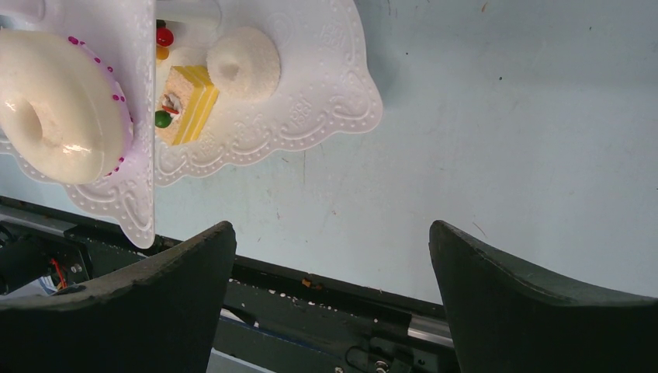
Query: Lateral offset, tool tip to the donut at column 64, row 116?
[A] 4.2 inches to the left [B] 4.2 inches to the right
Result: [A]
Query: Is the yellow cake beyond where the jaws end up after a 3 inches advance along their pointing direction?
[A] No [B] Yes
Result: [B]
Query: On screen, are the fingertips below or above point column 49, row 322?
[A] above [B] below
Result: [A]
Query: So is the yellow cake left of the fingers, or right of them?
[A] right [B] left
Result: [B]
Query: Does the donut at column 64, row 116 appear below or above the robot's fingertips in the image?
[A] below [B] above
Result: [B]
